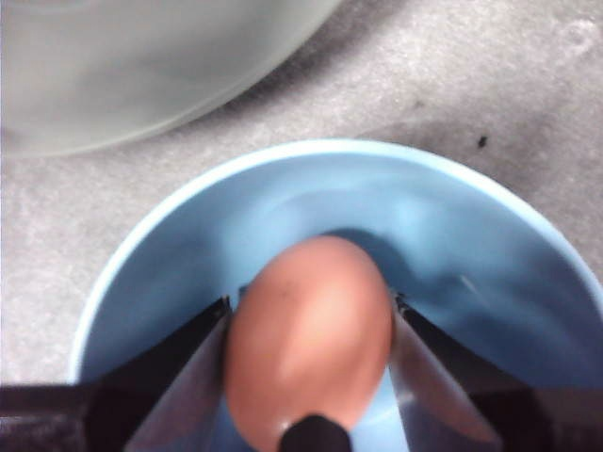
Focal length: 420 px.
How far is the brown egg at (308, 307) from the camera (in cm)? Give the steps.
Physical size: about 4.4 cm
Opposite edges: (308, 240), (308, 414)
Apparent size = 414 - 240 = 174 px
Distance = focal length * physical size / apparent size = 420 * 4.4 / 174 = 10.6 cm
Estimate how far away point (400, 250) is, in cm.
12.8
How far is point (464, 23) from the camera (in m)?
0.143
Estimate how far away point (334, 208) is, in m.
0.116
